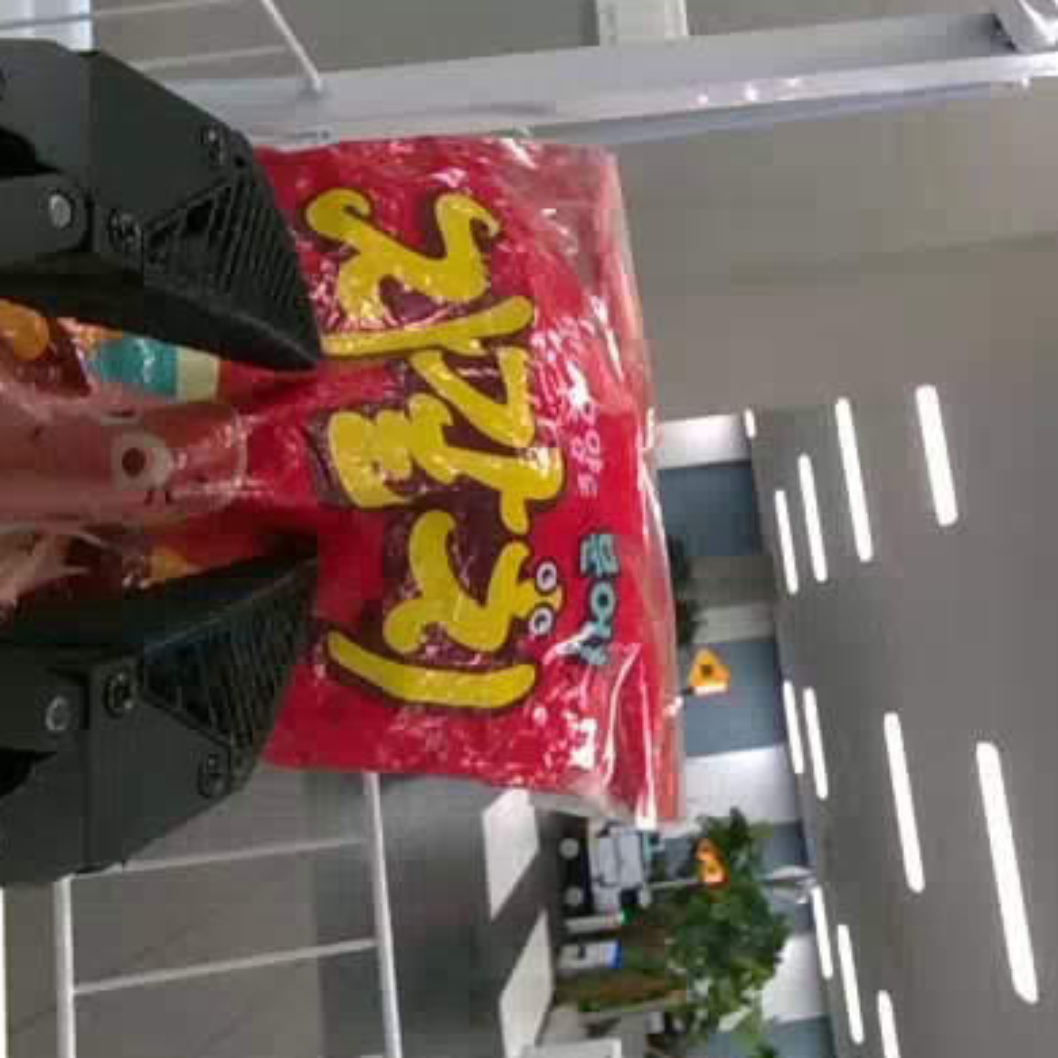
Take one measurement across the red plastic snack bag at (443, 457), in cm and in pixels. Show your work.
True size ≈ 14.5 cm
Opposite edges: (416, 141), (472, 776)
Size in pixels = √((472 - 416)² + (776 - 141)²) = 637 px
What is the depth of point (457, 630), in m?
0.210
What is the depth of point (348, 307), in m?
0.213
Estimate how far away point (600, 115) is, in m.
0.307
